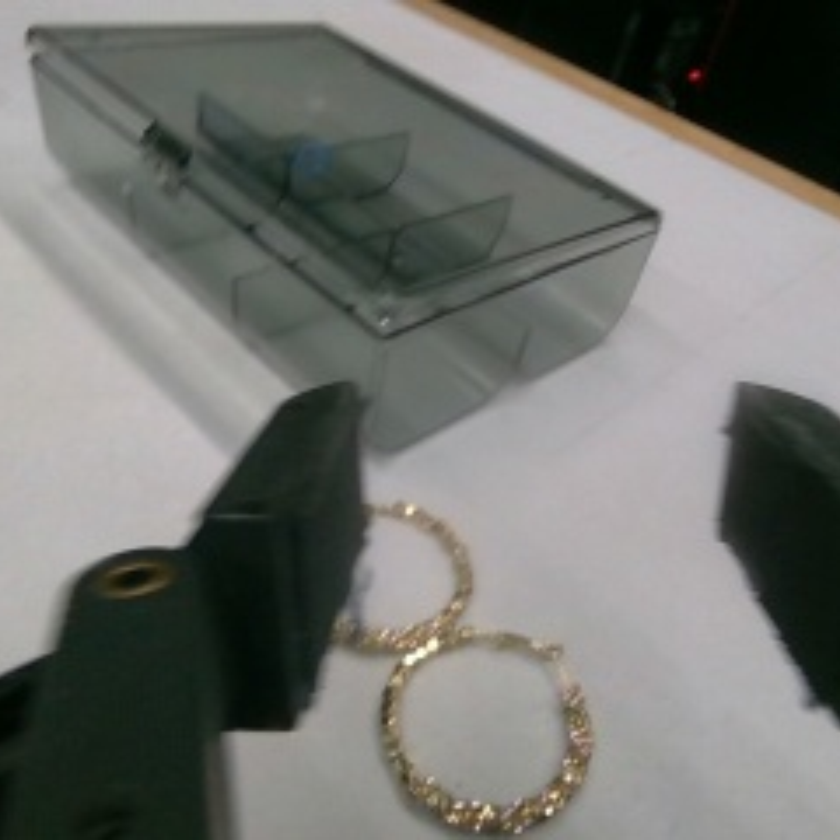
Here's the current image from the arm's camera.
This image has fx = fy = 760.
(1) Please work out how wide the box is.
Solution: Approximately 7.9 inches.
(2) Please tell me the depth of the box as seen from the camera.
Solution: The box sits about 10.3 inches away.
